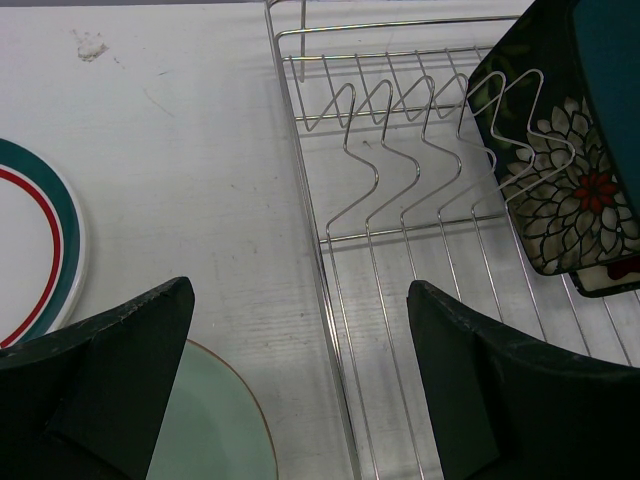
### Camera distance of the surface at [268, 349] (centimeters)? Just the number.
29.5

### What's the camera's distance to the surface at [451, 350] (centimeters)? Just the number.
10.1

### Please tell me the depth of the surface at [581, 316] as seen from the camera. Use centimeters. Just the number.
32.8

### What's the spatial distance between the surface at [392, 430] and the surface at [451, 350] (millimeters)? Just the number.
216

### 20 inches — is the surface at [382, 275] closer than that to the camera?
yes

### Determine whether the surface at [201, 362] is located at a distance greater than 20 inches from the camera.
no

